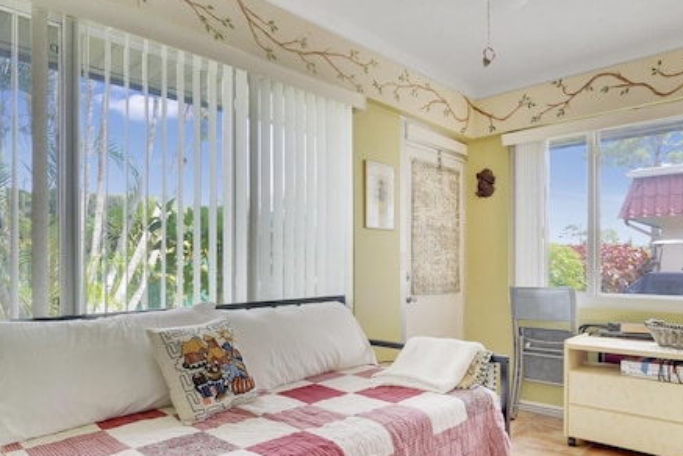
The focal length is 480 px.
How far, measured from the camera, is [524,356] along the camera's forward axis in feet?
12.5

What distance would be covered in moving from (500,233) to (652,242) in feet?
3.52

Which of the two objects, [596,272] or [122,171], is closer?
[122,171]

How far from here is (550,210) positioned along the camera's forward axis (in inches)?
154

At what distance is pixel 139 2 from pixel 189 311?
133cm

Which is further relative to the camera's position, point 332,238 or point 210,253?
point 332,238

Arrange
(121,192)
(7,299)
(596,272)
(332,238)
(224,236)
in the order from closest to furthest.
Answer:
(7,299) → (121,192) → (224,236) → (332,238) → (596,272)

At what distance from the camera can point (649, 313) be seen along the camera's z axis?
3.37m

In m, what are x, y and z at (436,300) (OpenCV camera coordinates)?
(0.76, 0.59, 3.87)

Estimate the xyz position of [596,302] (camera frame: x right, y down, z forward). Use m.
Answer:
(1.88, 0.56, 3.59)

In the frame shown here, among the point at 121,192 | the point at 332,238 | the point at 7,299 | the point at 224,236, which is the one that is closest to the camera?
the point at 7,299

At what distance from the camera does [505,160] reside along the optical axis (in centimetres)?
413

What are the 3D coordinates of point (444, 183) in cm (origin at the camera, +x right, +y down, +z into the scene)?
(85, -36, 404)

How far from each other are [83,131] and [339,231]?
60.2 inches

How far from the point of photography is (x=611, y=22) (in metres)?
3.08

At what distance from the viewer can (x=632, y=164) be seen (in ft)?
11.8

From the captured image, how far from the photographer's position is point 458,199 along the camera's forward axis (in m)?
4.23

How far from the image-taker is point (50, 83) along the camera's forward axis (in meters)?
1.86

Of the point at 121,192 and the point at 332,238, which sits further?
the point at 332,238

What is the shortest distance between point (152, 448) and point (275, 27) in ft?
7.12

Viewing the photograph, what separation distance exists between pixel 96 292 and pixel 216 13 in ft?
4.68

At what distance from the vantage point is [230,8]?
2450mm

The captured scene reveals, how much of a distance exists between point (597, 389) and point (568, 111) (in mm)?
2030
